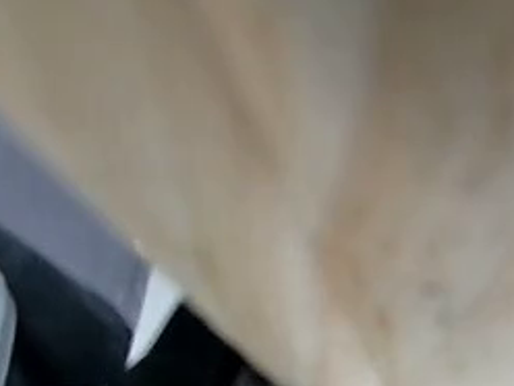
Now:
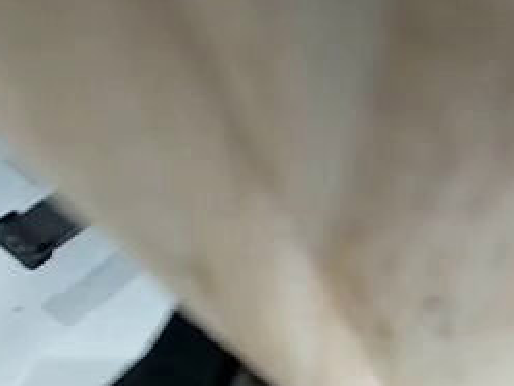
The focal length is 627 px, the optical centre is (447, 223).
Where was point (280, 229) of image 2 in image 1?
moved
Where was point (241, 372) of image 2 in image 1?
on the gripper
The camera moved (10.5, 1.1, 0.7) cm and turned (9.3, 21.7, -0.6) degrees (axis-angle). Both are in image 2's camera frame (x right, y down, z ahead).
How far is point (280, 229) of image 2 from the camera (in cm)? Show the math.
Same point in image 1: it moved, so can't triangulate
Estimated depth ≈ 5.3 cm
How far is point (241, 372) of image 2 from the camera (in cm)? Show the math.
Same point in image 1: it moves with the camera, so can't triangulate
Estimated depth ≈ 6.3 cm
